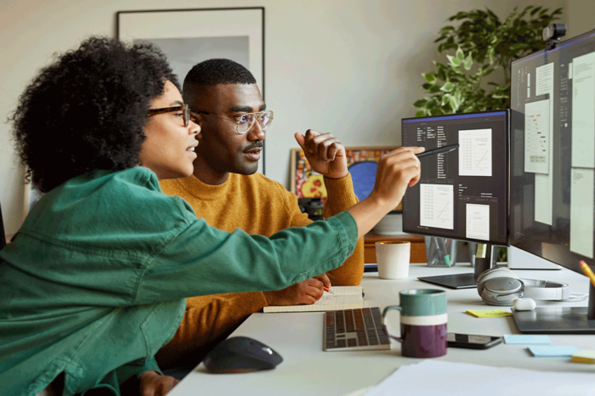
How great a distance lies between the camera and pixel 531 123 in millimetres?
1184

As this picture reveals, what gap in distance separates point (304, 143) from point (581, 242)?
0.66 meters

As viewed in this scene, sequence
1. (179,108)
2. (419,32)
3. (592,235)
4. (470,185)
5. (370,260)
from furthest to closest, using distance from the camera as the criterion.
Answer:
(419,32) > (370,260) > (470,185) > (179,108) > (592,235)

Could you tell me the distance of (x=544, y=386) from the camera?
72 cm

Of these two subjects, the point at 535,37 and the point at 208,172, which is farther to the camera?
the point at 535,37

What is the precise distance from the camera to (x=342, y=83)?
327cm

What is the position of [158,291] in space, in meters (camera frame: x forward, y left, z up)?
(0.83, 0.21, -0.14)

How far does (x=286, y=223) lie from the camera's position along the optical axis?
64.4 inches

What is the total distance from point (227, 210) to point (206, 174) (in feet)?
0.40

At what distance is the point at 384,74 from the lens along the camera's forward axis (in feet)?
10.6

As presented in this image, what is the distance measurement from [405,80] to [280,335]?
8.10 ft

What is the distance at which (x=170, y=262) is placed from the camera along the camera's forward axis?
82 cm

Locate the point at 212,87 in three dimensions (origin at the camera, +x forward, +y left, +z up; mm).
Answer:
(1633, 245, 319)

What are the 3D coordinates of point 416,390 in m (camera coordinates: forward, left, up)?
(0.71, -0.15, -0.24)

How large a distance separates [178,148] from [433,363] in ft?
2.04

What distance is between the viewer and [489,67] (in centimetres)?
297

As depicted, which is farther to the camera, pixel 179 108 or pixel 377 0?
pixel 377 0

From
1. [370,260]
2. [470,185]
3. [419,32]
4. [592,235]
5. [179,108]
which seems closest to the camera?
[592,235]

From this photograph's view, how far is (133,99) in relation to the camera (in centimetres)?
99

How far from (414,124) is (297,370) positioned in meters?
0.96

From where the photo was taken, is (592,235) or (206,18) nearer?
(592,235)

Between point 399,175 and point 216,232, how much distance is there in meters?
0.36

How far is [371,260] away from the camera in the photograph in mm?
2631
